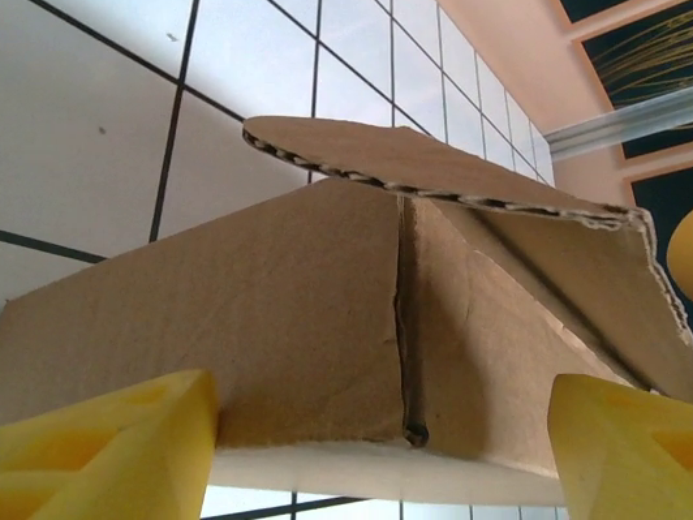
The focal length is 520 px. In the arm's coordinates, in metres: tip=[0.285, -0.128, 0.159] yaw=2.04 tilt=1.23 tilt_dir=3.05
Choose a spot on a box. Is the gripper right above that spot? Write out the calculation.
Box: pixel (301, 326)
Spot straight below the gripper: (384, 397)
Gap right in the image ≈ -0.012 m
Gap up in the image ≈ 0.012 m
Image right, in the arm's axes = (cos(yaw), sin(yaw)) = (cos(2.04), sin(2.04)) = (-0.452, 0.892)
Image up, in the arm's axes = (-sin(yaw), cos(yaw)) = (-0.892, -0.452)
Move = gap right × image right + gap up × image up = -0.012 × (-0.452, 0.892) + 0.012 × (-0.892, -0.452) = (-0.005, -0.016) m
New position = tip + move = (0.285, -0.128) + (-0.005, -0.016) = (0.280, -0.144) m
Distance to move = √((-0.005)² + (-0.016)²) = 0.017 m
Lined up (within 0.02 m)? 0.017 < 0.02, so yes
